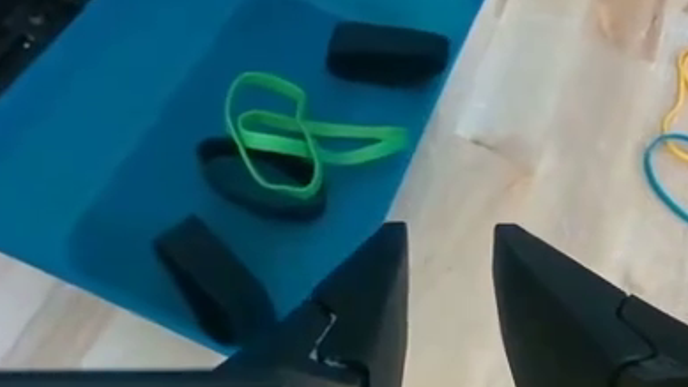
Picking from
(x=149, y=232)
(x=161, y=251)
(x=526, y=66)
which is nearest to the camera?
(x=161, y=251)

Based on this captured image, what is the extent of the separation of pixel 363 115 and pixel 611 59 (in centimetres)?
14.1

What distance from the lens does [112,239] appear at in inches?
9.50

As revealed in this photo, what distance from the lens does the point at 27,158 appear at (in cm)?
20.8

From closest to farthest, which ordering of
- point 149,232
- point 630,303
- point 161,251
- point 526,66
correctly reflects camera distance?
point 630,303
point 161,251
point 149,232
point 526,66

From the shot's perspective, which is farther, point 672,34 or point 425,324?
point 672,34

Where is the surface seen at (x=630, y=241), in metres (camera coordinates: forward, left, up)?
(0.251, -0.130, -0.022)

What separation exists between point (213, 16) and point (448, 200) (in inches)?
5.60

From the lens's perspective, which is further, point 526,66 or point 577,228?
point 526,66

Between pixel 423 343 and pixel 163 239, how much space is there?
0.350 feet

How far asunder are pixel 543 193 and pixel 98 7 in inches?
7.74

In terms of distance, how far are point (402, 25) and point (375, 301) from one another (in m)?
0.227

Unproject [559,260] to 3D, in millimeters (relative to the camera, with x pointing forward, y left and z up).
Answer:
(84, -32, -10)

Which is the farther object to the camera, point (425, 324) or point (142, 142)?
point (142, 142)

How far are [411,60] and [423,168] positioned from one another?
0.050 m

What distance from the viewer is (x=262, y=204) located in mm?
245

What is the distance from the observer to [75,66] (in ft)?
0.692

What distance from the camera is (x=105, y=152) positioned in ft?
0.815

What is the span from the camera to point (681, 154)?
0.271 metres

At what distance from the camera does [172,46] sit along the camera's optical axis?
262 mm

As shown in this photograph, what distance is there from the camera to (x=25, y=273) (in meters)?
0.236

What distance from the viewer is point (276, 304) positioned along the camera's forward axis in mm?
233

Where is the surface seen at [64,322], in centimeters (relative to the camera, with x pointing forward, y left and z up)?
(22.9, 10.3, -4.7)
